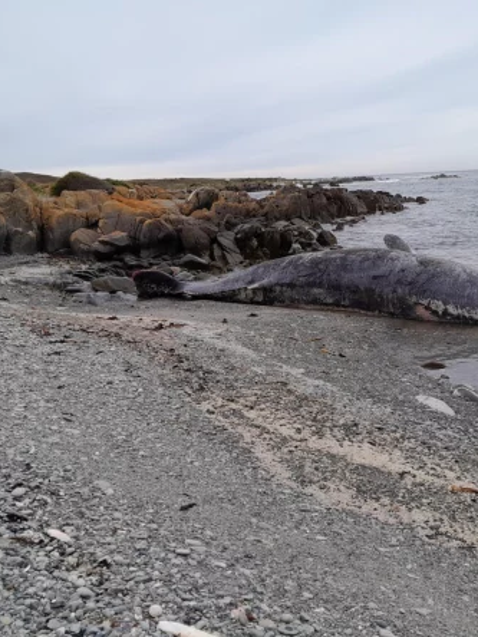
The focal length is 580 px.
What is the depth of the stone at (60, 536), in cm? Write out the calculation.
Edges: (45, 529), (73, 542)
Actual size ≈ 16.8 cm
Size in pixels = √((73 - 45)² + (542 - 529)²) = 31 px
Distance = focal length × actual size / size in pixels = 580 × 16.8 / 31 = 314.3 cm
